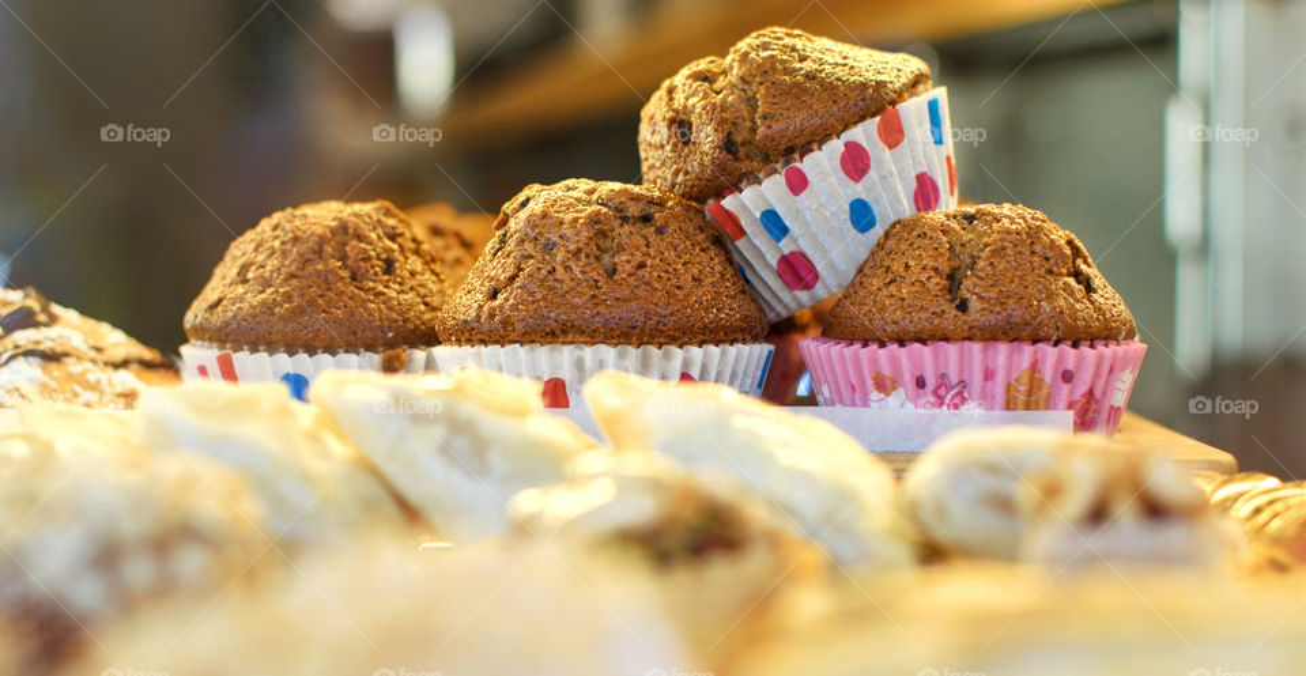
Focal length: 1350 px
- Estimate depth: the paper cupcake liner at pixel (x=978, y=376). In inches, please. Roughly is fine. Just the number.
= 11
- What is the true length of the paper cupcake liner at pixel (x=978, y=376), not its size in pixels? In inches, please. Roughly is fine. Just the number.
= 3
